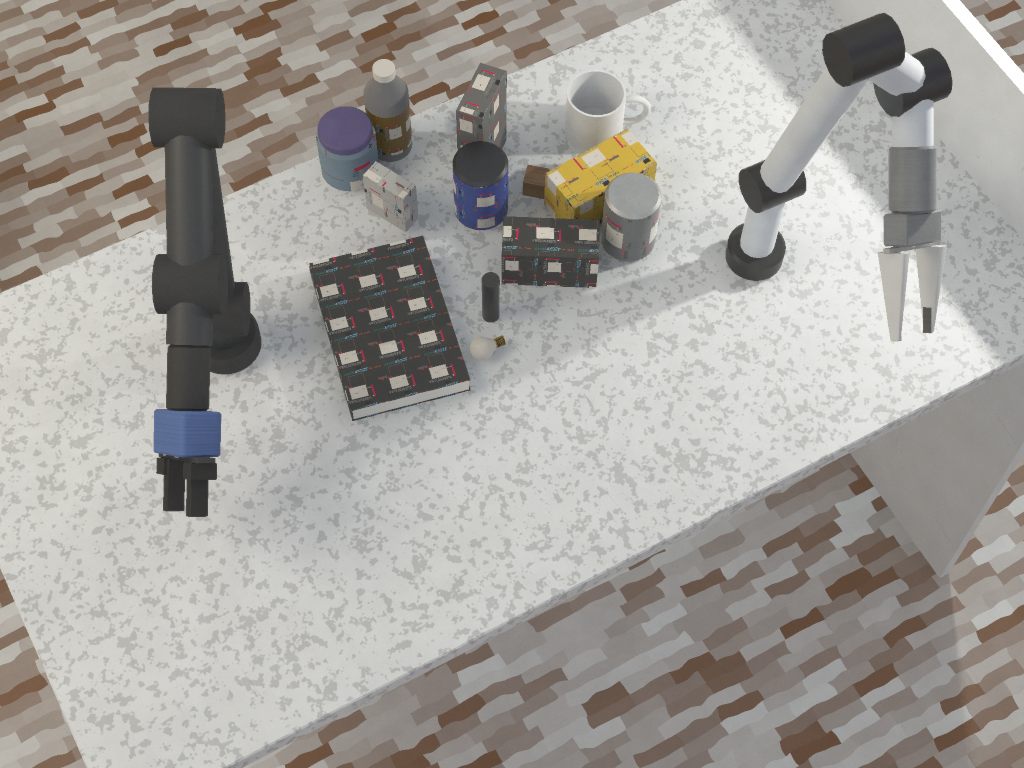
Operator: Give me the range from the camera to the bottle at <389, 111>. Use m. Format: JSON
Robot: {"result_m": 2.24}
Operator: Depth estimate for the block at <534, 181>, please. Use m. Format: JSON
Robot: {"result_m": 2.29}
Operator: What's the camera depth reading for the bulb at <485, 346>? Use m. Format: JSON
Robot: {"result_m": 2.17}
